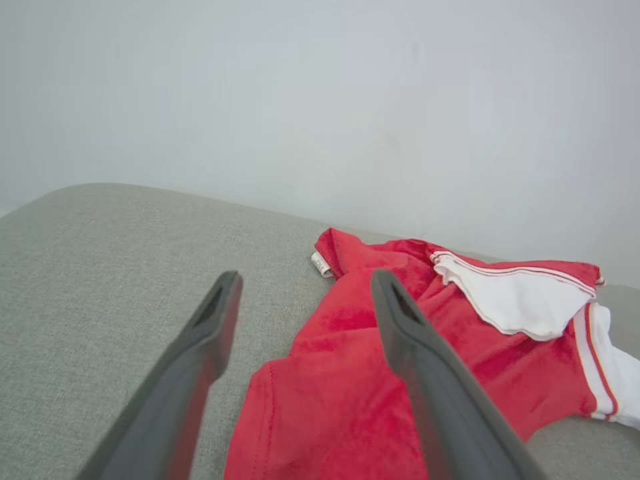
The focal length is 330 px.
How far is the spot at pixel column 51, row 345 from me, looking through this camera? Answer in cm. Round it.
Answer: roughly 19 centimeters
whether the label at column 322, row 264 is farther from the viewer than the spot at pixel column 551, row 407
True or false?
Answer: true
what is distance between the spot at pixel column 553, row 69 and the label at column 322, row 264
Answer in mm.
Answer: roughly 550 millimeters
